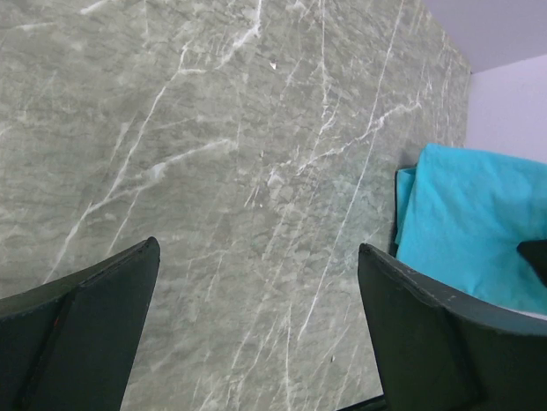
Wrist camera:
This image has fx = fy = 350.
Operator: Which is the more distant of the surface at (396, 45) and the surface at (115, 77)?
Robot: The surface at (396, 45).
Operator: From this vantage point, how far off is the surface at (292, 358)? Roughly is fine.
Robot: Approx. 16 in.
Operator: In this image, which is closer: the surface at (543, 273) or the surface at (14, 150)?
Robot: The surface at (14, 150).
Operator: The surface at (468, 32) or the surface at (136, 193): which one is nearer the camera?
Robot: The surface at (136, 193).
